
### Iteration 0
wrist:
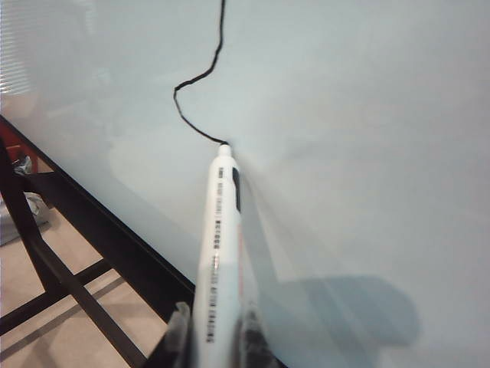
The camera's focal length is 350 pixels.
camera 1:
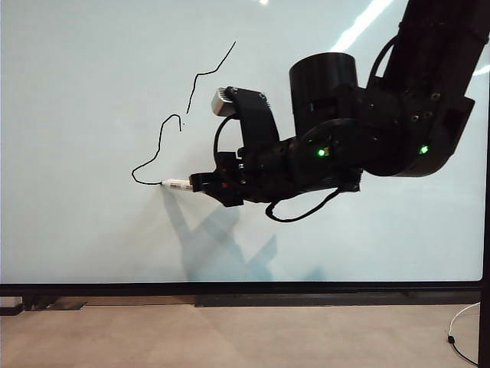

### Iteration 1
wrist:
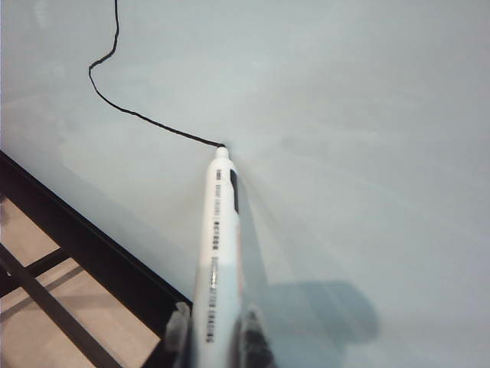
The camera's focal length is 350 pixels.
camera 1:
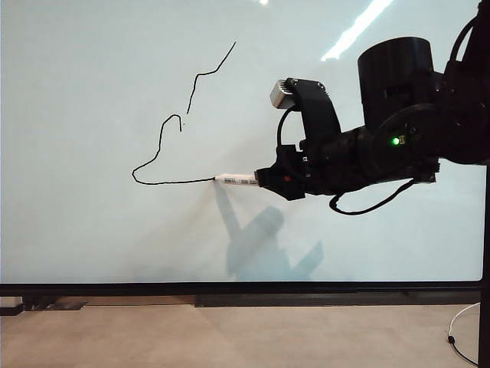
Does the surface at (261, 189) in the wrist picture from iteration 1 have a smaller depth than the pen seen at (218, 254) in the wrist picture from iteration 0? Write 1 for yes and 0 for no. 0
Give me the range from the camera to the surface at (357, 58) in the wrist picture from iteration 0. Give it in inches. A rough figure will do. 5
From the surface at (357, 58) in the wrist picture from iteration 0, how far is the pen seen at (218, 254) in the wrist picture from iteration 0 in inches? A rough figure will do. 3
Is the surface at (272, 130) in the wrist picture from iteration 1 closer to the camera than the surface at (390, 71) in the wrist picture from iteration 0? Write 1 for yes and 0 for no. 0
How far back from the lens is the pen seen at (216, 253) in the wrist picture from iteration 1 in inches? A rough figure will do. 5
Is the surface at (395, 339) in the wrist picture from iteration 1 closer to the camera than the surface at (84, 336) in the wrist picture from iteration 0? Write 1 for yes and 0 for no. 1
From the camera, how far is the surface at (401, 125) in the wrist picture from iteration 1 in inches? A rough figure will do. 5
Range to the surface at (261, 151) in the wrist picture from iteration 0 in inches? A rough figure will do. 7
